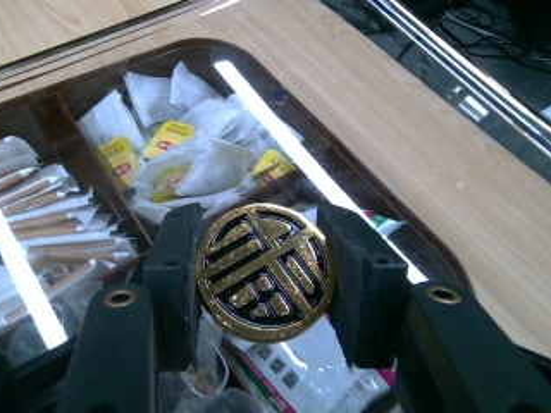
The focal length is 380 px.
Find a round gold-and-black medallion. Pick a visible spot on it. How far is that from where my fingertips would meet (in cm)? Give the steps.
Where the fingertips would meet: pixel (257, 228), depth ~ 11.2 cm
Round gold-and-black medallion: pixel (266, 272), depth ~ 9.0 cm
Ahead = object depth - fingertip depth = 9.0 - 11.2 = -2.2 cm
Right of the fingertips ~ 0.0 cm
Down from the fingertips ~ 0.9 cm
Total distance = sqrt(ahead**2 + right**2 + down**2) = sqrt((-2.2)**2 + 0.0**2 + 0.9**2) = 2.4 cm
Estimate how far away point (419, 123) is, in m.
0.333
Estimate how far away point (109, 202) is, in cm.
21.8
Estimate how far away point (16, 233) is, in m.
0.199
